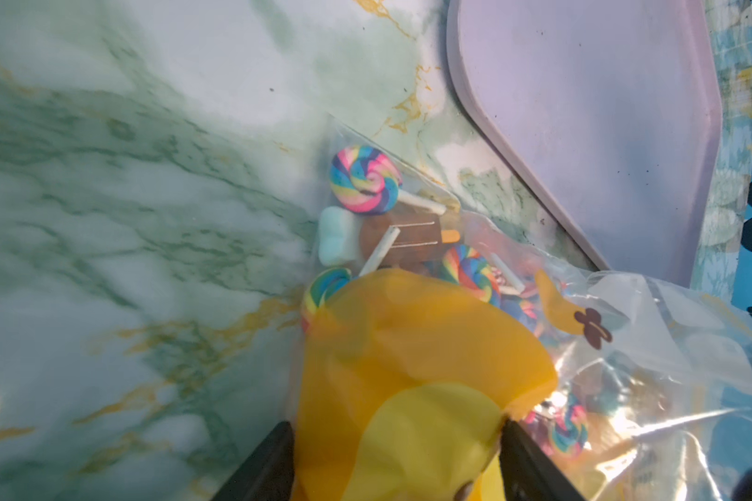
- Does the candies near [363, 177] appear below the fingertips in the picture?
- no
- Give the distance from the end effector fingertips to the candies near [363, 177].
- 80 mm
